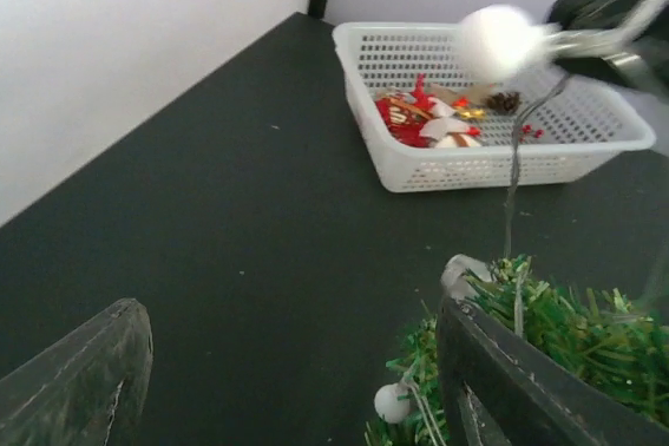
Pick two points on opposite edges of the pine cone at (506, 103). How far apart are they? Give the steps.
True size ≈ 4.7 cm
Endpoints: (486, 103), (519, 103)
Size in the image = 519 - 486 = 33 px
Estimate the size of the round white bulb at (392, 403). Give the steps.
True size ≈ 1.5 cm
Endpoints: (392, 384), (392, 422)
Size in the image = 422 - 384 = 38 px
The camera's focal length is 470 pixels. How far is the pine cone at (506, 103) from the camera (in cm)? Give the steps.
Distance from the camera = focal length · true size / size in the image = 470 · 4.7 / 33 = 66.9 cm
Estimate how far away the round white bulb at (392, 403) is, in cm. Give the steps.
Distance from the camera = focal length · true size / size in the image = 470 · 1.5 / 38 = 18.6 cm
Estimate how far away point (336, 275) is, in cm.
47.5
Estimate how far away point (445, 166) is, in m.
0.512
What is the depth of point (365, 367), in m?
0.412
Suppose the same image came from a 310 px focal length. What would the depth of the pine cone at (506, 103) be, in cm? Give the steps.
Distance from the camera = focal length · true size / size in the image = 310 · 4.7 / 33 = 44.2 cm
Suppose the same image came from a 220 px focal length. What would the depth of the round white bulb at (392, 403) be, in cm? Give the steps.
Distance from the camera = focal length · true size / size in the image = 220 · 1.5 / 38 = 8.7 cm
